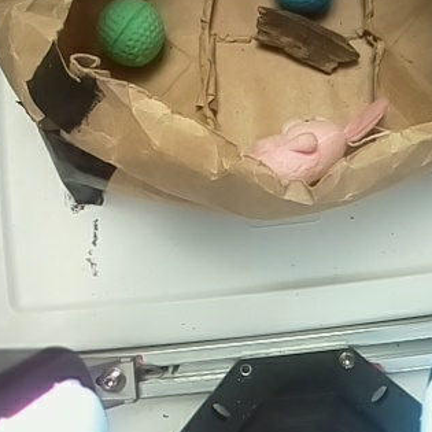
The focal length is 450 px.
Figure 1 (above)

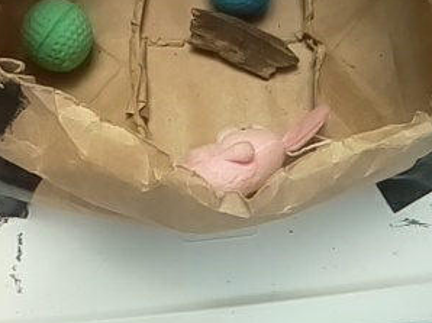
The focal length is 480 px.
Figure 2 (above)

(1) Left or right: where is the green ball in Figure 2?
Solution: left
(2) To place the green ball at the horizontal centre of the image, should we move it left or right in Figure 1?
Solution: right
